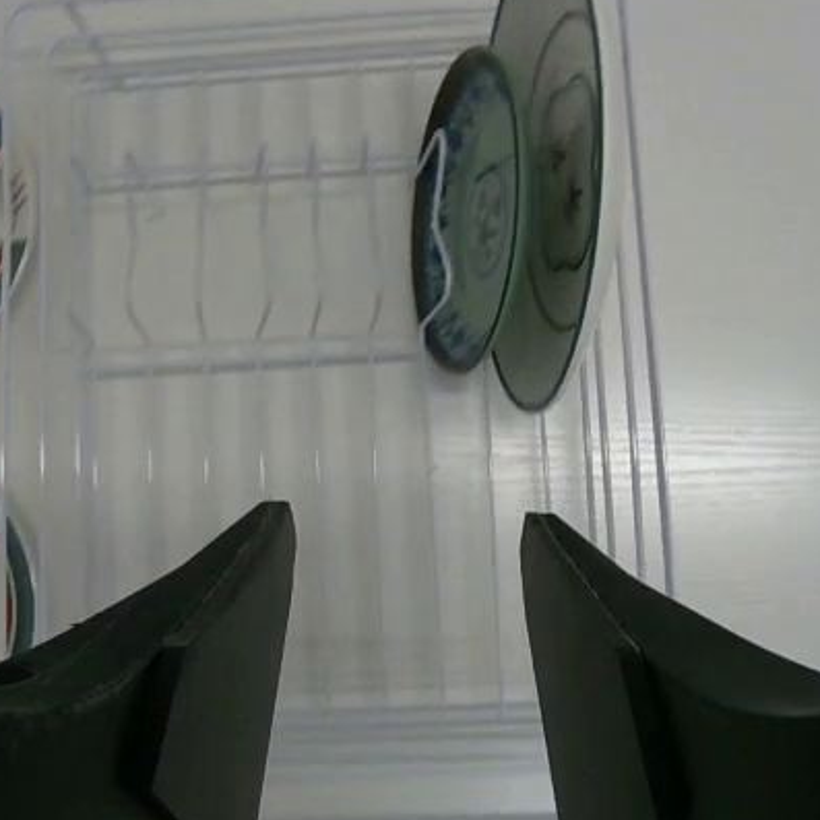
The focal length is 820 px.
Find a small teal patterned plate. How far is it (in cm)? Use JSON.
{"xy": [480, 219], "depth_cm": 36.6}
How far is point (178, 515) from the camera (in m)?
0.45
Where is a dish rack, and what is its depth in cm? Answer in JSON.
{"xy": [215, 89], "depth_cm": 48.0}
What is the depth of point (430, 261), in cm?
41.8
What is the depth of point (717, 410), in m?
0.45
